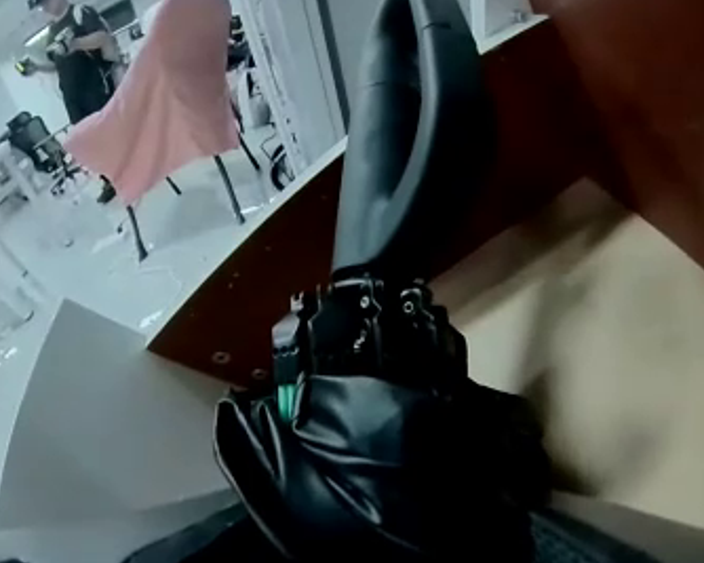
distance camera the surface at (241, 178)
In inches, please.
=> 65.3 inches
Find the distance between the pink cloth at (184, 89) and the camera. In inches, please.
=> 39.6 inches
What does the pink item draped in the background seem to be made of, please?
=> It seems to be made of fabric.
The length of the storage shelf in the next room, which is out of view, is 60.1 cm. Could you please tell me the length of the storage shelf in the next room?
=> The storage shelf in the next room is 60.1 cm long.
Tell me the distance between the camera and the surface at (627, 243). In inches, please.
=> 5.2 inches
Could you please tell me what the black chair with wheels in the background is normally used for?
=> It is normally used for sitting on, such as when working at a desk.
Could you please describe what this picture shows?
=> A black robotic gripper with a wrinkled black covering is seen close up beside reddish-brown and pale panels, with a person, a draped pink cloth and a wheeled chair in a bright room behind.
